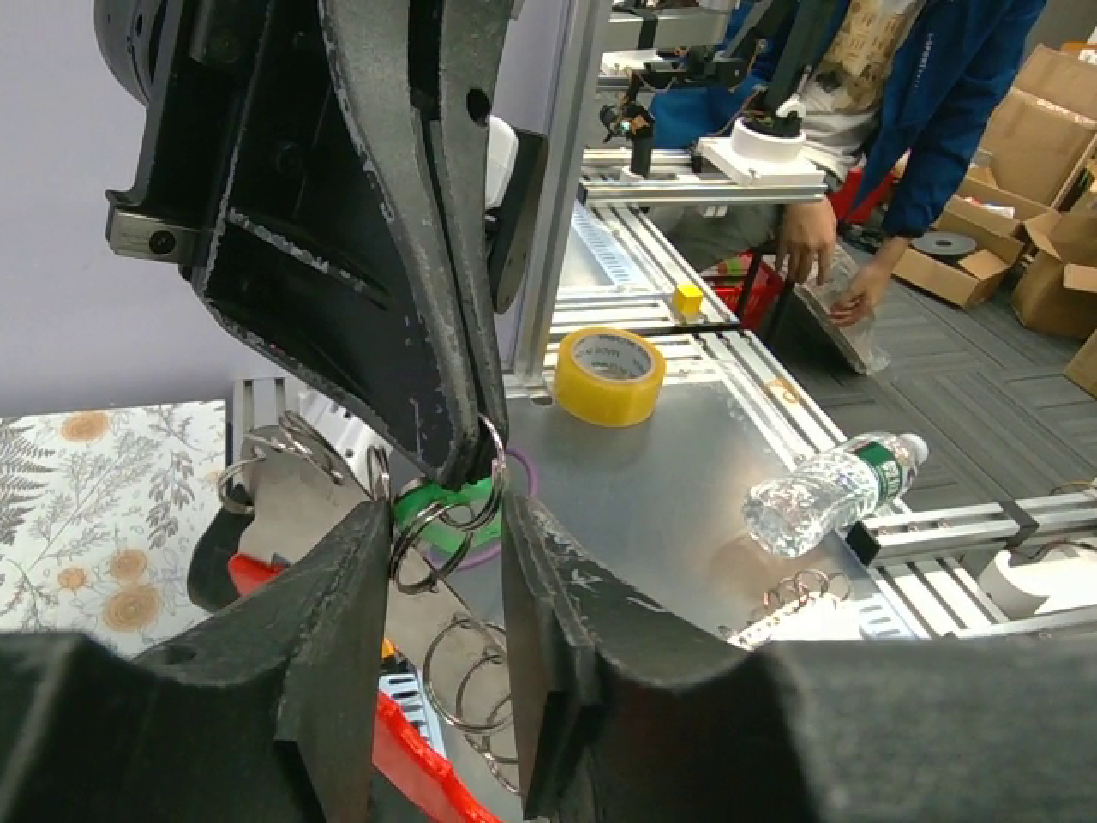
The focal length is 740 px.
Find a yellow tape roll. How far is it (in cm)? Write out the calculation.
Pixel: (611, 364)
Opposite edges: (558, 370), (660, 384)
Size in pixels = sqrt((660 - 558)**2 + (384 - 370)**2) = 103 px
Actual size ~ 9.8 cm
Distance from the camera = focal length * actual size / size in pixels = 740 * 9.8 / 103 = 70.4 cm
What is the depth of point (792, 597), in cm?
57.4
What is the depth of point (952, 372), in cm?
233.0
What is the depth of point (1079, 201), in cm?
262.0
